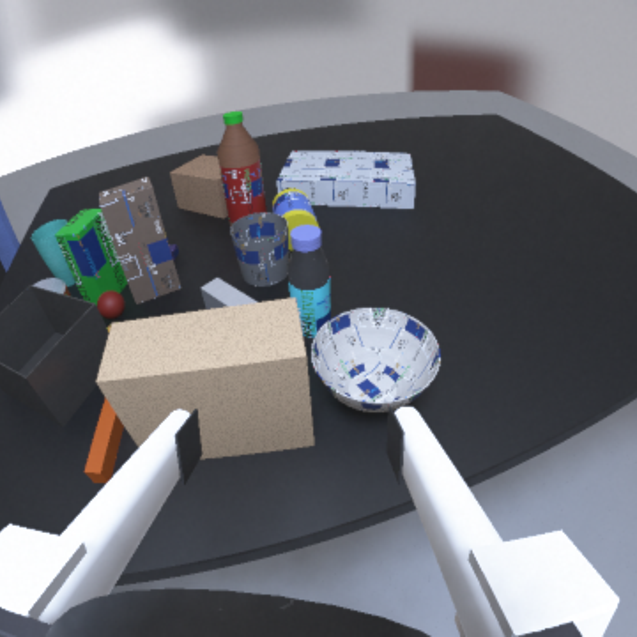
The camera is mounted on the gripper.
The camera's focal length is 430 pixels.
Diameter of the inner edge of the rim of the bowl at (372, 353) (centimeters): 12.0
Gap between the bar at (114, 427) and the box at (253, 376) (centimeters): 3.4
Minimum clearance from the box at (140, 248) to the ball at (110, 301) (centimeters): 1.4
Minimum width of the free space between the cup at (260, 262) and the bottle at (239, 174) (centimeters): 8.2
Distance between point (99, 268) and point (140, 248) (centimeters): 7.4
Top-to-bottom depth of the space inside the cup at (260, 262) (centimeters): 7.2
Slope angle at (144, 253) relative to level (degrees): 90
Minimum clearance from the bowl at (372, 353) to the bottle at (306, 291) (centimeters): 2.7
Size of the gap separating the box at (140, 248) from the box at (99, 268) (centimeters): 1.8
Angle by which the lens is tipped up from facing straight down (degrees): 47
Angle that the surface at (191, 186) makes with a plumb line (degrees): 0
